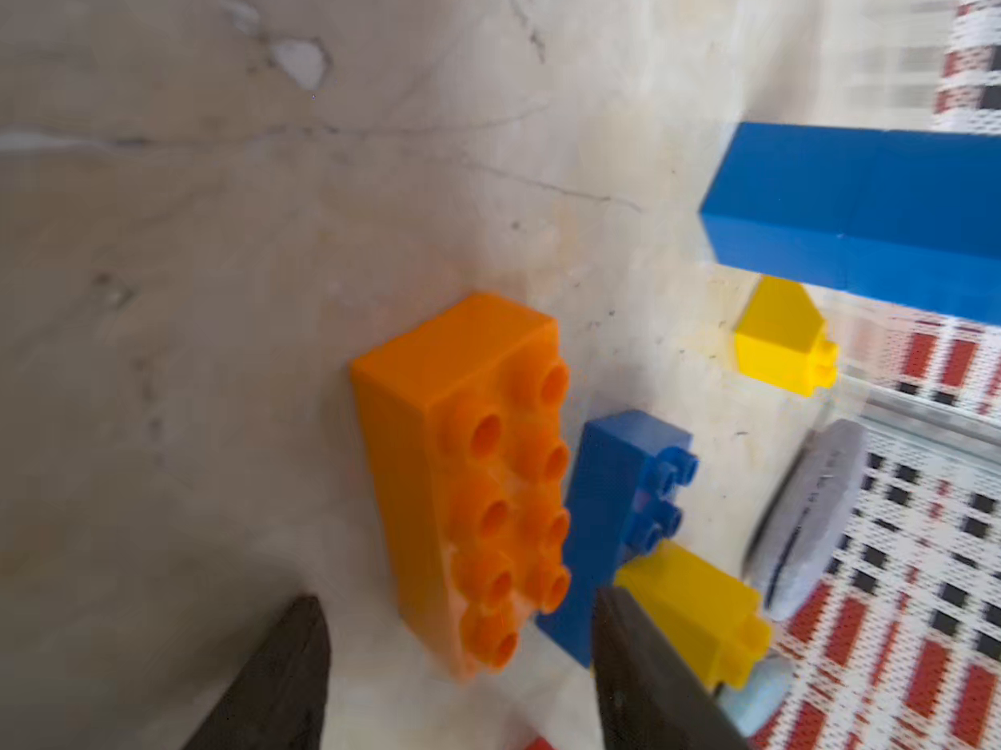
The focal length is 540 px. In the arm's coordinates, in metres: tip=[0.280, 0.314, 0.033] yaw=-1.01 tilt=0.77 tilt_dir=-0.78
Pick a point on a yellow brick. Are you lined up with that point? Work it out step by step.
Yellow brick: pixel (787, 354)
Where the gripper would land, going straight down: (442, 623)
Gap right in the picture: about 0.178 m
Gap up in the picture: about 0.006 m
Picture right, in the arm's axes = (cos(yaw), sin(yaw)) = (cos(-1.01), sin(-1.01)) = (0.532, -0.847)
Picture up, in the arm's axes = (-sin(yaw), cos(yaw)) = (0.847, 0.532)
Move = gap right * picture right + gap up * picture up = 0.178 * (0.532, -0.847) + 0.006 * (0.847, 0.532) = (0.100, -0.148) m
Goal = tip + move = (0.280, 0.314) + (0.100, -0.148) = (0.380, 0.166) m
Distance to move = sqrt(0.100^2 + (-0.148)^2) = 0.179 m
Lined up (within 0.02 m)? 0.179 >= 0.02, so no
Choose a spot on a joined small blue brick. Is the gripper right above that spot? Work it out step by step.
Joined small blue brick: pixel (633, 467)
Where the gripper would land, going straight down: (442, 623)
Gap right in the picture: about 0.067 m
Gap up in the picture: about 0.003 m
Picture right, in the arm's axes = (cos(yaw), sin(yaw)) = (cos(-1.01), sin(-1.01)) = (0.532, -0.847)
Picture up, in the arm's axes = (-sin(yaw), cos(yaw)) = (0.847, 0.532)
Move = gap right * picture right + gap up * picture up = 0.067 * (0.532, -0.847) + 0.003 * (0.847, 0.532) = (0.038, -0.055) m
Goal = tip + move = (0.280, 0.314) + (0.038, -0.055) = (0.318, 0.259) m
Distance to move = sqrt(0.038^2 + (-0.055)^2) = 0.067 m
Lined up (within 0.02 m)? 0.067 >= 0.02, so no
